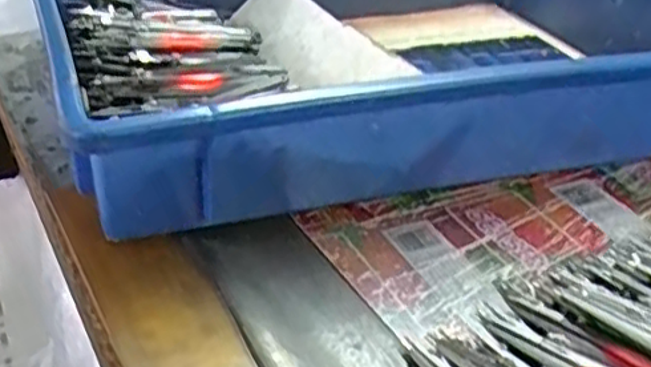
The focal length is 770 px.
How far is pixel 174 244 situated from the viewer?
0.388m

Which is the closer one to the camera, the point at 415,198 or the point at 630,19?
the point at 415,198

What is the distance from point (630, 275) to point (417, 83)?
135 millimetres

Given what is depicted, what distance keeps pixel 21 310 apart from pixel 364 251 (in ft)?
1.414

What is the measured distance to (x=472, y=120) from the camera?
0.426 m

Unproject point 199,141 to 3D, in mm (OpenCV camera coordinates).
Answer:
(-60, -20, 362)

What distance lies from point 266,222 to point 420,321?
99mm

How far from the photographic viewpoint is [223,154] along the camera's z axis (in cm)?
37.3

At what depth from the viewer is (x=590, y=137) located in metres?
0.471

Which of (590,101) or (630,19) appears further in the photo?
(630,19)

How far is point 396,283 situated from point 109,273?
14.1 centimetres

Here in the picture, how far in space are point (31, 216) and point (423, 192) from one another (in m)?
0.377

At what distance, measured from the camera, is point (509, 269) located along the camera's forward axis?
0.398 meters

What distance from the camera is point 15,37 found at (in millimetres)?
547

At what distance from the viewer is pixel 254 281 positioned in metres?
0.373

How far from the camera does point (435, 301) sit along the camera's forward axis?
0.374 metres

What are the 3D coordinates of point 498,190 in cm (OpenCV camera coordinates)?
(9.9, 0.4, 45.8)

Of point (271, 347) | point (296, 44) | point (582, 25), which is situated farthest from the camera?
point (582, 25)

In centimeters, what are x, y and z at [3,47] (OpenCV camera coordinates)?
(-24.0, -10.1, 55.3)

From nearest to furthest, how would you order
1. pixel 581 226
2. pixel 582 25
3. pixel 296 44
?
pixel 581 226 → pixel 296 44 → pixel 582 25

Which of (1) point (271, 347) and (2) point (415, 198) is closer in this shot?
(1) point (271, 347)

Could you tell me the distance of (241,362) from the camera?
1.077 ft

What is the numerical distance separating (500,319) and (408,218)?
89mm
